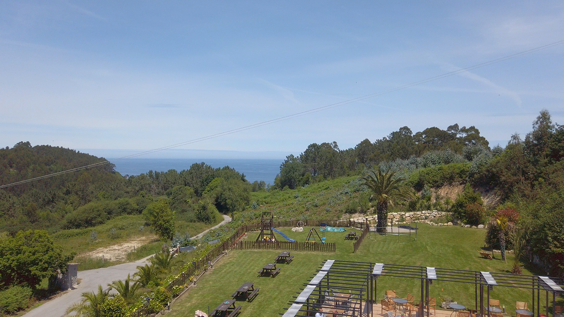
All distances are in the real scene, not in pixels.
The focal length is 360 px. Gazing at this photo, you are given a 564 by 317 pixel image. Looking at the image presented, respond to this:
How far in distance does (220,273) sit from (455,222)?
21169mm

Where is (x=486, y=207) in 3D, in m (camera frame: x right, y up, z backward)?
(18.71, -4.48, -33.09)

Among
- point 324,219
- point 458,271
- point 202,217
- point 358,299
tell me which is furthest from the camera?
point 202,217

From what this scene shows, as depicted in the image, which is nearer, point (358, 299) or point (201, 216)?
point (358, 299)

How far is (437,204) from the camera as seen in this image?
34688mm

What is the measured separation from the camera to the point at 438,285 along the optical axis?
1816 centimetres

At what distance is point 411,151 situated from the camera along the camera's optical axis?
7256 cm

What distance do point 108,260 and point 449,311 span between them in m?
35.3

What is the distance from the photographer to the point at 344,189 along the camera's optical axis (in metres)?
51.1

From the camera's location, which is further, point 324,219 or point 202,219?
point 202,219

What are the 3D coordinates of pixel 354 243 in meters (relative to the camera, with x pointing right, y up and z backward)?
(4.99, -5.85, -24.88)

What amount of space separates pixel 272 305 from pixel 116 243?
42486 mm

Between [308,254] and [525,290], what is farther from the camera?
[308,254]

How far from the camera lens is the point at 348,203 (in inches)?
1667

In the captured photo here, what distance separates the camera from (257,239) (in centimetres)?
2620

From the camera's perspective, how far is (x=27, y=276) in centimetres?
2556

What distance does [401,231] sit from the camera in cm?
2988

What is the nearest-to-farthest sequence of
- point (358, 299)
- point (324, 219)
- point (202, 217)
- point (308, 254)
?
point (358, 299)
point (308, 254)
point (324, 219)
point (202, 217)

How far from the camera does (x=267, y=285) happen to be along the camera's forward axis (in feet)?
61.9

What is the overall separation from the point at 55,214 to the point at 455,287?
80.8 m

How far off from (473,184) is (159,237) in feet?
123

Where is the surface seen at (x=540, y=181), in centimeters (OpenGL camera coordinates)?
(2076, -185, -2914)

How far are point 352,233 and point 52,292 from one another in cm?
2292
